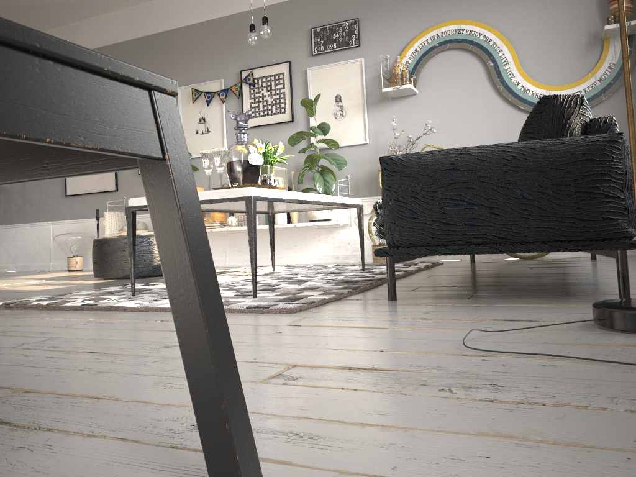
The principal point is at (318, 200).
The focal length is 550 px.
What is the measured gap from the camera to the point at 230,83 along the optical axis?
5744 millimetres

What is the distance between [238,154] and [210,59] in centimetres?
361

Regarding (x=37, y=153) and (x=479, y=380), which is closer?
(x=37, y=153)

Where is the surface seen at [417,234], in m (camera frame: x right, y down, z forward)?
(0.38, 0.13, 2.11)

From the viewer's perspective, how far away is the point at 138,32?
6283 millimetres

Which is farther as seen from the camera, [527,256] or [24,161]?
[527,256]

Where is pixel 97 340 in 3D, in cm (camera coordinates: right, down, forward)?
(-66, 42, 164)

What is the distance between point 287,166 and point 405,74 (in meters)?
1.45

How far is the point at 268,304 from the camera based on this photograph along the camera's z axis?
7.04ft

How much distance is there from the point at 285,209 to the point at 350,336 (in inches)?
87.4

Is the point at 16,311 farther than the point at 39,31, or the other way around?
the point at 16,311

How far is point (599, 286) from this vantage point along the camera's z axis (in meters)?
2.35

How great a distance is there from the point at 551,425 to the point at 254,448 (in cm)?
45

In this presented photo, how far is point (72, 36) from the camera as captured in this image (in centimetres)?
671

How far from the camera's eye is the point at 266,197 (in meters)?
2.54

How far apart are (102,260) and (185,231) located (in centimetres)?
413

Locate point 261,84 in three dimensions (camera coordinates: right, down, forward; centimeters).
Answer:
(-57, -117, 556)

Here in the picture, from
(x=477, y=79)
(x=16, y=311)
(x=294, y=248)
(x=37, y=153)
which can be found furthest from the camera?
(x=294, y=248)

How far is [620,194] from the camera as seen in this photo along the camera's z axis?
187 cm

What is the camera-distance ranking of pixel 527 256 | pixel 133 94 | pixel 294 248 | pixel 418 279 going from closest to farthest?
pixel 133 94 < pixel 418 279 < pixel 527 256 < pixel 294 248

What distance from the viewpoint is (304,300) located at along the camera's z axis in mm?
2250

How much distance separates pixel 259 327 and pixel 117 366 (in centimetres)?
56

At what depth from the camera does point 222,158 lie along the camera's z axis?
2.75m
